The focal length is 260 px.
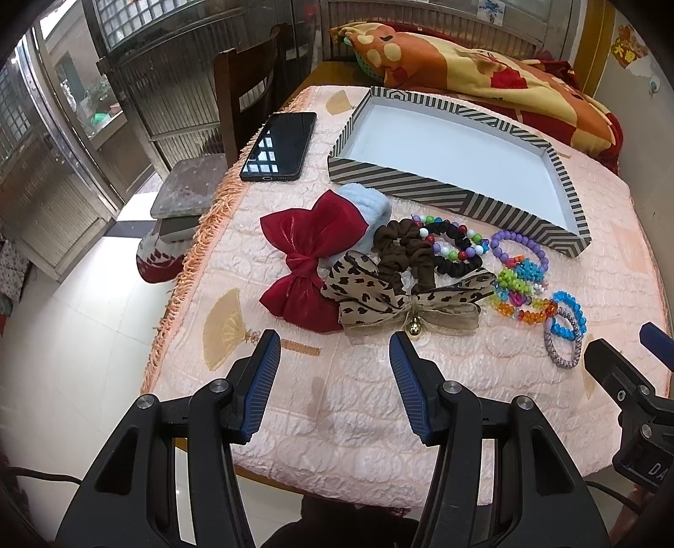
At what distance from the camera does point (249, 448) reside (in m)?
0.15

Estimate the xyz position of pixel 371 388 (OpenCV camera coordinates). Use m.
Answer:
(0.027, 0.082, 0.178)

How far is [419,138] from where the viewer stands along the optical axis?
0.31 meters

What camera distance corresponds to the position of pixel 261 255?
234mm

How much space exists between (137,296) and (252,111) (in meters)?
1.18

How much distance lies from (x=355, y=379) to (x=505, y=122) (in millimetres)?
433

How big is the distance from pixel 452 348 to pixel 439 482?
16.0cm

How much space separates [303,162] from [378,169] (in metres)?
0.10

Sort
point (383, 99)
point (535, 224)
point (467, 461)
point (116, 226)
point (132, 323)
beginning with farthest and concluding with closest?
point (116, 226) > point (132, 323) > point (383, 99) > point (535, 224) > point (467, 461)

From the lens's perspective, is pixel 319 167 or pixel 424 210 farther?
pixel 319 167

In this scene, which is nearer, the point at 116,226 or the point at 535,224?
the point at 535,224

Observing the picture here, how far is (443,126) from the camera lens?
0.33 metres

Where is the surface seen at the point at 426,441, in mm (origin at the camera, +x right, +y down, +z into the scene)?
(28, 51, 65)

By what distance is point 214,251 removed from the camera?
23.7 centimetres

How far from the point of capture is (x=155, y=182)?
153.2 cm

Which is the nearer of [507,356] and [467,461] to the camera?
[467,461]

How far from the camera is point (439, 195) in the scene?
0.23m

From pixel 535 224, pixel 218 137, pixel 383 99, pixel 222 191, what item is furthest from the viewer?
pixel 218 137

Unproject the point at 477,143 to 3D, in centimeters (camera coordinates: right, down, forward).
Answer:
(21.6, -20.1, 31.4)

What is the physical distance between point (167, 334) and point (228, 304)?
0.07m

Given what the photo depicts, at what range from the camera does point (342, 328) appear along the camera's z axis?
0.656 ft

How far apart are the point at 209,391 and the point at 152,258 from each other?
2.963 feet

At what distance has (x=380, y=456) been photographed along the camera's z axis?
15.4 centimetres
